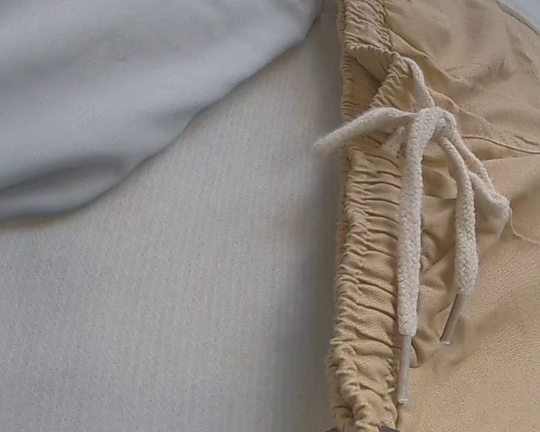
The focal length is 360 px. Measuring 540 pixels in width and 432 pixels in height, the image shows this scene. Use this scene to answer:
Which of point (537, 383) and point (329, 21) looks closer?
point (537, 383)

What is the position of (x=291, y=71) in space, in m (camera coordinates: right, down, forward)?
(0.009, -0.077, 0.184)

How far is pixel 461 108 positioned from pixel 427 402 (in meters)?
0.168

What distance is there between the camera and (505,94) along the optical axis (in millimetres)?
235

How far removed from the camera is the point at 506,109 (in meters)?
0.217

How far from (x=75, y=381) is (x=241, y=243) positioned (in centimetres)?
7.3

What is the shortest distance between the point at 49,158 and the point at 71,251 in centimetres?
3.0

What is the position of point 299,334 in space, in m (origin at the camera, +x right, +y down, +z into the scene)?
(0.010, 0.043, 0.125)

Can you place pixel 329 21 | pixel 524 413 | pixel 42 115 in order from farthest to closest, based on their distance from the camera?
pixel 329 21 → pixel 524 413 → pixel 42 115

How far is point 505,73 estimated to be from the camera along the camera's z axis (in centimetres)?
25.0

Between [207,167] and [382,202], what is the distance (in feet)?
0.231

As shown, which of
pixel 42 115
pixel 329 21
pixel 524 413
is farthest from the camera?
pixel 329 21

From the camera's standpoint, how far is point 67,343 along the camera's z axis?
10.1 cm

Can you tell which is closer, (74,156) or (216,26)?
(74,156)

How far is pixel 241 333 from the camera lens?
0.120 metres

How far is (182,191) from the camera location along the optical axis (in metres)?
0.137

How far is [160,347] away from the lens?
110 mm

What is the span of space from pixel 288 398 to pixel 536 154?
22.3 centimetres

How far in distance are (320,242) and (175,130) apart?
0.240ft

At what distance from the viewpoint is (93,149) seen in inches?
4.62

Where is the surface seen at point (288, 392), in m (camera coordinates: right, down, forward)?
(0.005, 0.061, 0.115)

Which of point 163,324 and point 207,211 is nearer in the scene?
point 163,324

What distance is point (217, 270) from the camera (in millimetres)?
127
